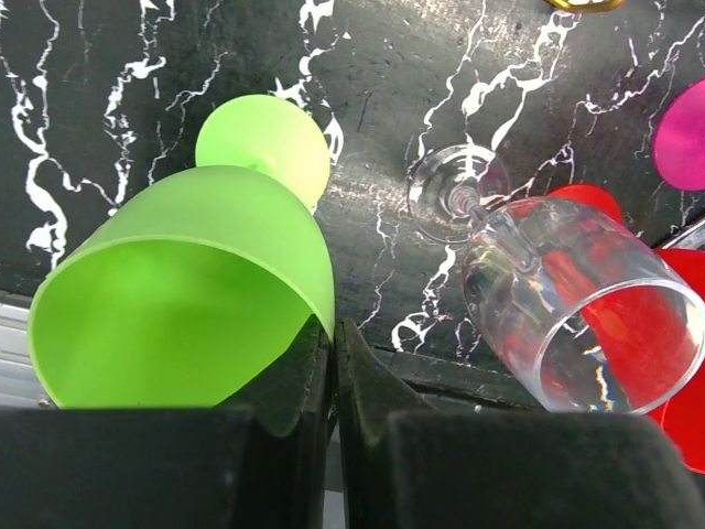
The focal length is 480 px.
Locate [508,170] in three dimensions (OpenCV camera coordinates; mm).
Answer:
(101, -61, 311)

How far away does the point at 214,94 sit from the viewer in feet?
0.899

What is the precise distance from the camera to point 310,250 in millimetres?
138

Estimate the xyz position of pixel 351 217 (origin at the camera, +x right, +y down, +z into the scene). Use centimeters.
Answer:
(-0.1, -3.1, 31.5)

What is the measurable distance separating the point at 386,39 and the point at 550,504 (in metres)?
0.280

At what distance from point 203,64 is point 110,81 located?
54 mm

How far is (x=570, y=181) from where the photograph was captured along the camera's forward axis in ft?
1.044

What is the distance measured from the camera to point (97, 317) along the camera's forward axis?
0.480 feet

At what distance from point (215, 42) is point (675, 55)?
0.895ft

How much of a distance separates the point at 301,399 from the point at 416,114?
0.242 m

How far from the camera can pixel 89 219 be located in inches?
11.75

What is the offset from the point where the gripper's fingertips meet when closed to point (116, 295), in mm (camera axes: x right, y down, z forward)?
(-71, -9, 5)

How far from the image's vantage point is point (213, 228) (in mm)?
115

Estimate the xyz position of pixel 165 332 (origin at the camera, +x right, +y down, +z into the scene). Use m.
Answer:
(-0.066, 0.024, 0.166)

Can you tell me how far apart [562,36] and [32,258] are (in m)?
0.358

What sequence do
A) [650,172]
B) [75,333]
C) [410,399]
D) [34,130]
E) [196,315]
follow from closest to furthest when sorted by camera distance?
[410,399], [75,333], [196,315], [34,130], [650,172]

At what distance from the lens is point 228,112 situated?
252 millimetres

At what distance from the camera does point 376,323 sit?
0.352m

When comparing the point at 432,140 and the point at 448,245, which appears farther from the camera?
the point at 448,245

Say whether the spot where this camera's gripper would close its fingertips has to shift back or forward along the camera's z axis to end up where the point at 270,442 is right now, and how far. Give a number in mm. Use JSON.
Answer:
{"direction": "back", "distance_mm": 108}

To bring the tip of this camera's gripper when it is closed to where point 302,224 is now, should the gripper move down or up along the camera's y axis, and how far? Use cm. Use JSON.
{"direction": "up", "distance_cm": 3.1}

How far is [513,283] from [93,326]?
0.454ft

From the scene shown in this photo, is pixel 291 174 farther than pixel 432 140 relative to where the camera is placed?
No

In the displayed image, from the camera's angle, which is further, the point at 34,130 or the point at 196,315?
the point at 34,130

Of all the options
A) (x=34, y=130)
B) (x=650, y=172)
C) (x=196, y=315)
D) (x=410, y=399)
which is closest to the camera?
(x=410, y=399)

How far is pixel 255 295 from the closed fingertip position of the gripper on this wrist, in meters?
0.045

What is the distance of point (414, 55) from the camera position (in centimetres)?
27.6
